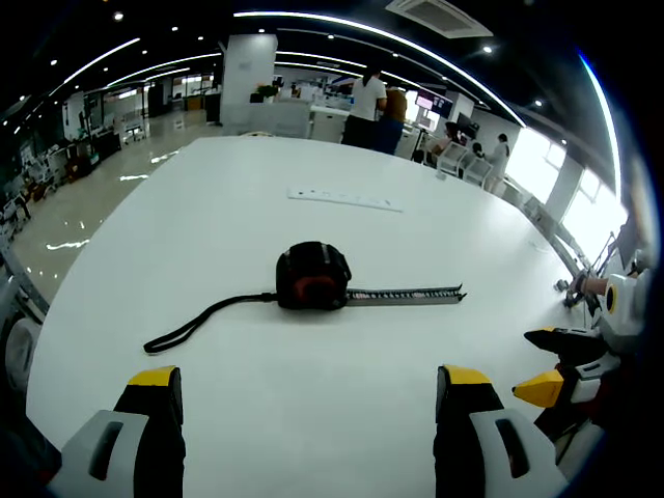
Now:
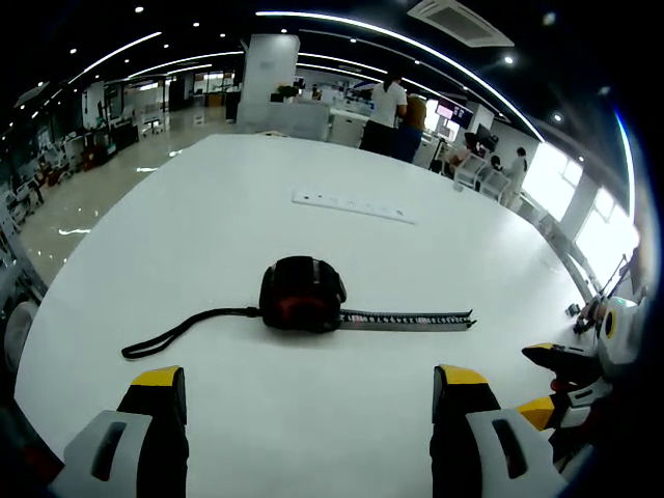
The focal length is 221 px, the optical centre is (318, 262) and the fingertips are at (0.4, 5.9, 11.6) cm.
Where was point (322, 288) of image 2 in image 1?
[332, 266]
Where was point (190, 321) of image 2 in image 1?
[209, 310]
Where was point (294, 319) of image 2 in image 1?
[308, 297]
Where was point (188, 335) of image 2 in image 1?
[209, 324]
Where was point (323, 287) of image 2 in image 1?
[333, 266]
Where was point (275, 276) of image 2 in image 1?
[290, 260]
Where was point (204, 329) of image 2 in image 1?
[224, 316]
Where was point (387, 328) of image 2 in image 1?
[387, 303]
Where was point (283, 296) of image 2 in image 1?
[298, 277]
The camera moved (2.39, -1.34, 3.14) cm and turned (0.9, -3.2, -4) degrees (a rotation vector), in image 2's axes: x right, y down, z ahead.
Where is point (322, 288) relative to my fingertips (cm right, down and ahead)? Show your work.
Same point in image 1: (332, 266)
Lens distortion: small
With the camera's turn undone = (332, 266) rotated by (-0.9, 3.2, 4) degrees = (344, 271)
Shift in x = 344 - 322 = 22 px
Pixels from centre = 344 - 318 = 26 px
Depth = (focal length * move right - pixels from centre * move ahead) / shift = (221 * 2.39 - 26 * 3.14) / 22 = (528.19 - 81.64) / 22 = 446.55 / 22 = 20.3 cm
Right of the camera = (x - centre x) * depth / focal length = (322 - 318) * 20.3 / 221 = 0.4 cm
Down from the camera = (y - centre y) * depth / focal length = (288 - 262) * 20.3 / 221 = 2.4 cm
Offset = (right, down, depth) - fingertips = (0.4, 2.4, 20.3) - (0.4, 5.9, 11.6) = (0.0, -3.5, 8.7) cm
Between the fingers? no
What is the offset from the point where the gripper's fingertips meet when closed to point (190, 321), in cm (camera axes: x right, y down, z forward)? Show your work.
Same point in image 1: (209, 310)
Lens distortion: too large to triangulate
Depth: about 22.3 cm
Right of the camera: about -15.2 cm
Down from the camera: about 6.9 cm
Offset = (right, down, depth) - fingertips = (-15.2, 6.9, 22.3) - (0.4, 5.9, 11.6) = (-15.6, 1.0, 10.7) cm
Between the fingers? no
